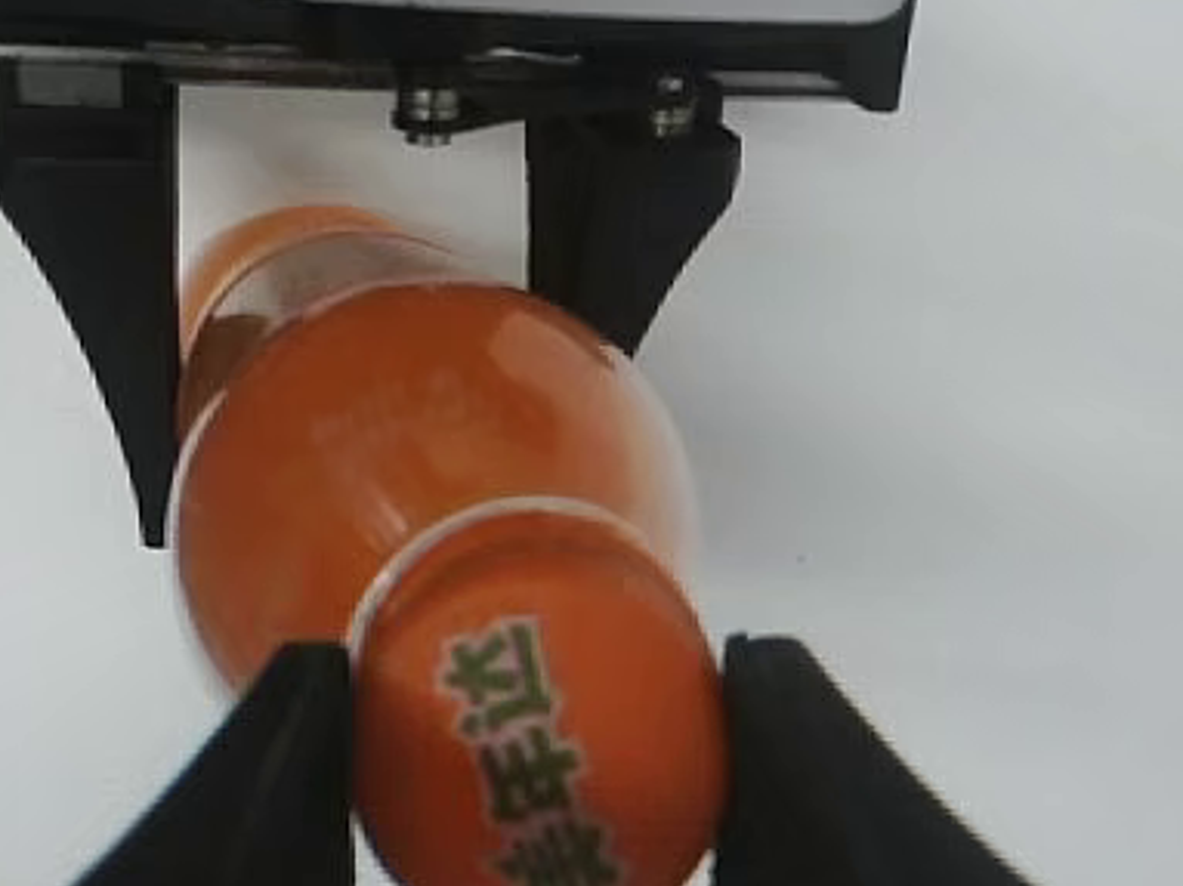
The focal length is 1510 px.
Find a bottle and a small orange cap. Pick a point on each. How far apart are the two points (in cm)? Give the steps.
Bottle: at (430, 480), depth ≈ 13.2 cm
Small orange cap: at (538, 686), depth ≈ 10.6 cm
Offset in the image plane ≈ 1.7 cm
Depth offset = 13.2 - 10.6 = 2.6 cm
Straight-line distance = √(offset in the image plane² + depth offset²) = √(1.7² + 2.6²) = 3.1 cm
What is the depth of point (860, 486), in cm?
38.2
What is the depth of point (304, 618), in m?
0.132
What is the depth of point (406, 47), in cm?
19.1
